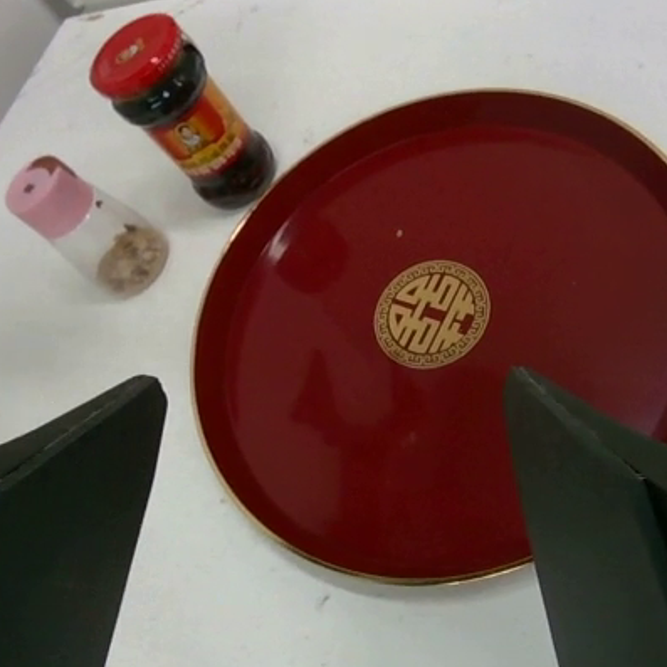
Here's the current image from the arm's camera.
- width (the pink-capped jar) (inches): 2
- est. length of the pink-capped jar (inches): 5
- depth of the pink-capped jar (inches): 19
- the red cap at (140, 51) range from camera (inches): 16
